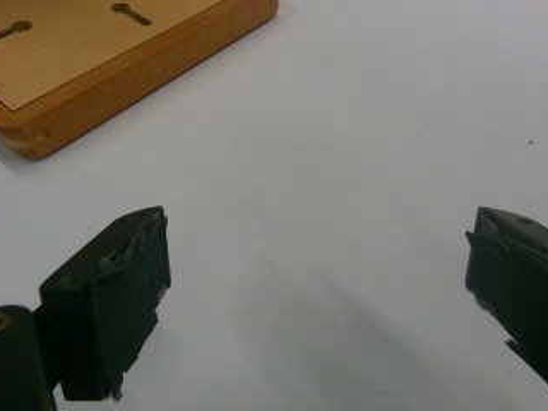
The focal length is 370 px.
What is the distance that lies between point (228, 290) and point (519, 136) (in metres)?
0.162

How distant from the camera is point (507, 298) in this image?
3.04 inches

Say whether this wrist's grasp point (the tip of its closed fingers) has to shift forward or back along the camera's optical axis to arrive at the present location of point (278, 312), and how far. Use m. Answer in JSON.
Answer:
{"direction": "forward", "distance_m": 0.019}

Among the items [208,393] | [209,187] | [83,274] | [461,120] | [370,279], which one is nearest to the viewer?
[83,274]

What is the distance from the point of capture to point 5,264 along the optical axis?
13.7cm

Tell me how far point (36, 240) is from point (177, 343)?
0.226 ft

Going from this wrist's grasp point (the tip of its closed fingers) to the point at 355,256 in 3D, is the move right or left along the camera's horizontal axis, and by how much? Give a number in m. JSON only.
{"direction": "right", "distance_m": 0.019}

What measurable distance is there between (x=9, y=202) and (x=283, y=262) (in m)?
0.113

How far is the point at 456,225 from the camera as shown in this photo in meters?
0.153

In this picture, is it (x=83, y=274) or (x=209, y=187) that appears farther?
(x=209, y=187)

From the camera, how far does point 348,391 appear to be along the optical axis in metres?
0.118

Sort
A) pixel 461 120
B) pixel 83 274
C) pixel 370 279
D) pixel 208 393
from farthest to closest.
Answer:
pixel 461 120
pixel 370 279
pixel 208 393
pixel 83 274

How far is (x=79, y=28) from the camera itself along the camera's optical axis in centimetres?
18.3

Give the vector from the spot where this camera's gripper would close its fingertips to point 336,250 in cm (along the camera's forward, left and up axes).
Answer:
(3.3, -1.2, -1.1)

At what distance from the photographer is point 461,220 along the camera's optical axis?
0.506ft

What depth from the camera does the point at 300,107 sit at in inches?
7.47

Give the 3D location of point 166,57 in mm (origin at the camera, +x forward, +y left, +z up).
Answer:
(185, 53, 73)

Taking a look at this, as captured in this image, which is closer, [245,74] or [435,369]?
[435,369]

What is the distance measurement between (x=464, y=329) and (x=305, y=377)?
5.9cm

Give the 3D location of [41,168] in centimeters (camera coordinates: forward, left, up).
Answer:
(16.2, 10.0, 1.6)

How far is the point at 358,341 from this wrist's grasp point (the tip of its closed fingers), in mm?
46

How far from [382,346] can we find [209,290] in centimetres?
6.4

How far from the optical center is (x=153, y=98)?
0.190m

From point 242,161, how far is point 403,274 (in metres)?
0.083

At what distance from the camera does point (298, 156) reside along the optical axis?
17.1cm

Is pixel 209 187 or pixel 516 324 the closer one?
pixel 516 324

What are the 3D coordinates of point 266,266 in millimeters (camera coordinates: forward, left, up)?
(141, 3, -23)
